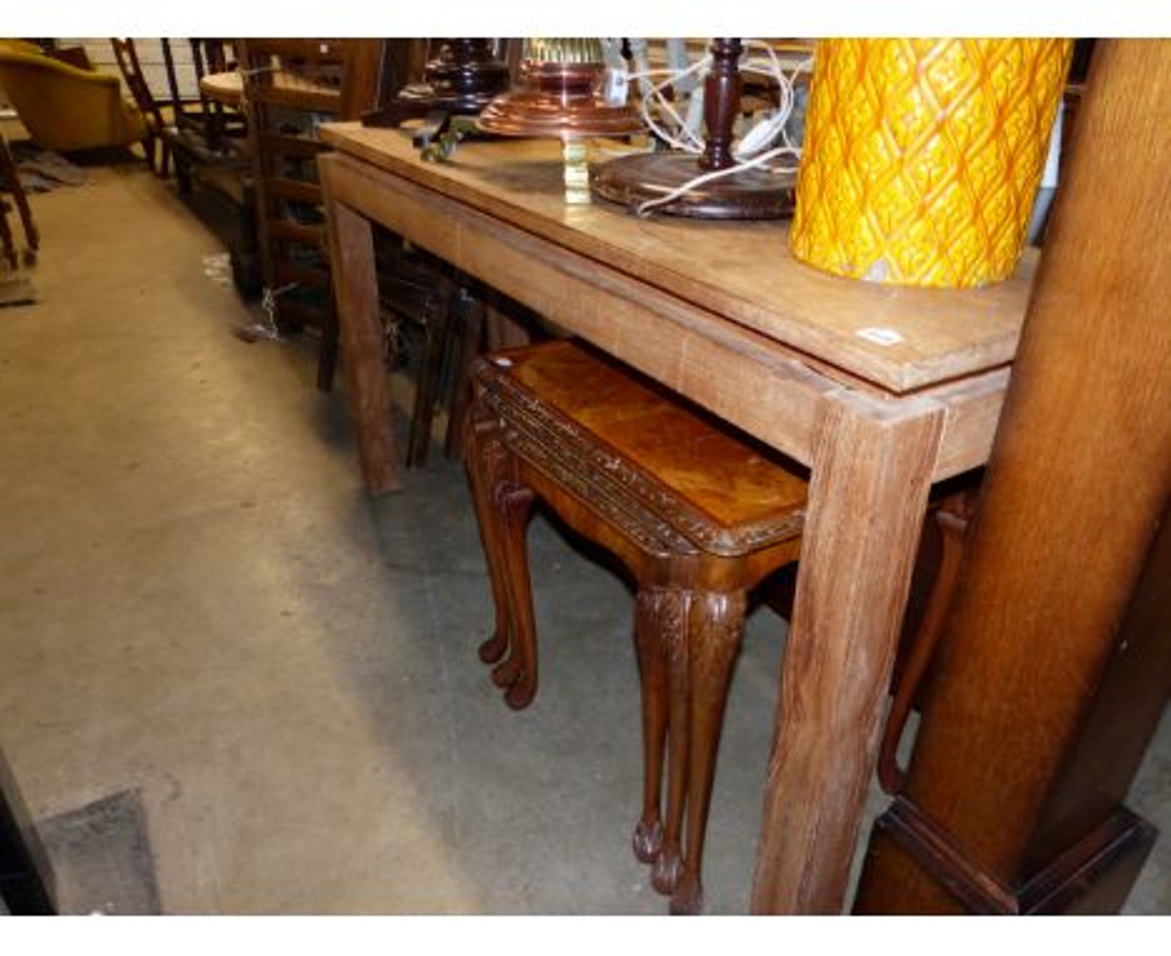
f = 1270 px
- How far is the table leg @ (844, 646) away from the teak hall table @ (749, 371)? Round it.
- 0.4 metres
- How far is the table lamp @ (716, 156) away from the spot at pixel (1004, 354)? Round it.
- 0.7 metres
- How far is the spot at pixel (854, 341) away from the spot at pixel (689, 584)? Round it.
- 0.6 metres
- For this photo, is the table lamp @ (716, 156) or the table leg @ (844, 646) closer to the camera?
- the table leg
